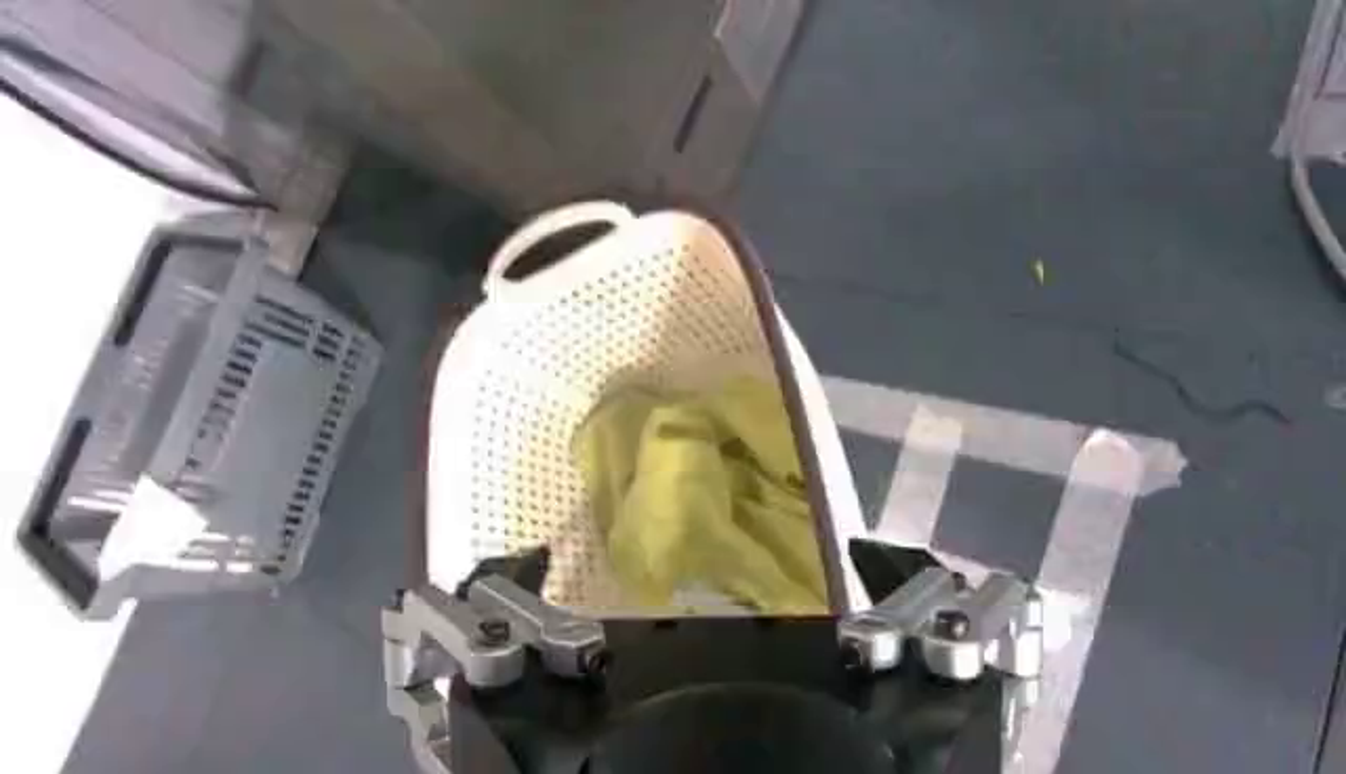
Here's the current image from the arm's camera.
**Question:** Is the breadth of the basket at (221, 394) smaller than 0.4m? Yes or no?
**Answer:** yes

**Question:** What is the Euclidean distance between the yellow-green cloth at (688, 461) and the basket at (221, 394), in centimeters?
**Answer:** 44.5

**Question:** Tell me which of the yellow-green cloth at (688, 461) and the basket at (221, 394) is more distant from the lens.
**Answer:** basket

